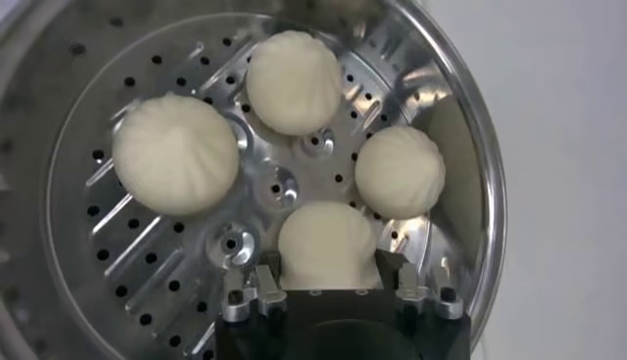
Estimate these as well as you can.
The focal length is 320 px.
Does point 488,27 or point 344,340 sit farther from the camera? Point 488,27.
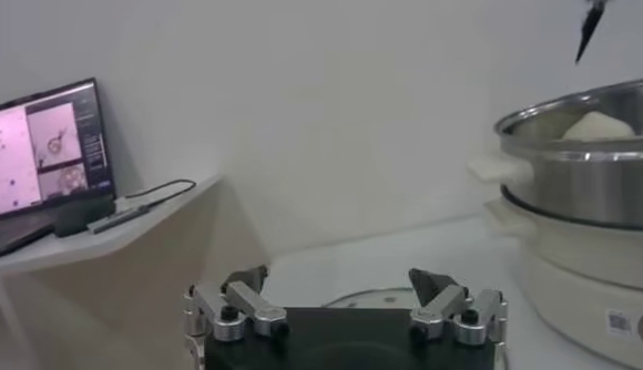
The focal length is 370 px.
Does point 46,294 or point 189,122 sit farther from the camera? Point 46,294.
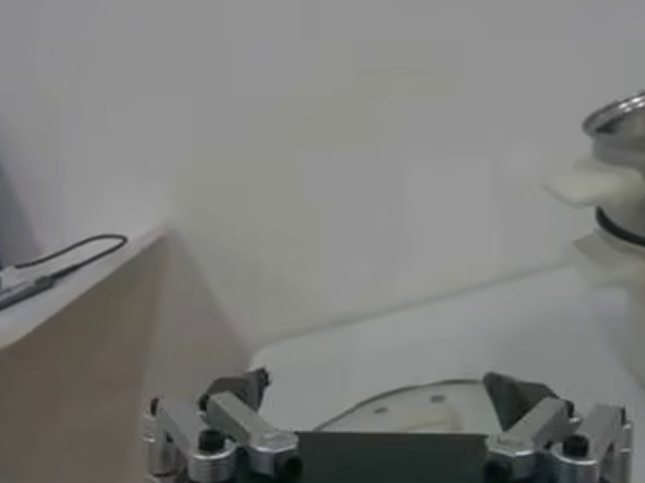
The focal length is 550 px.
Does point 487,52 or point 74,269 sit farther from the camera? Point 487,52.
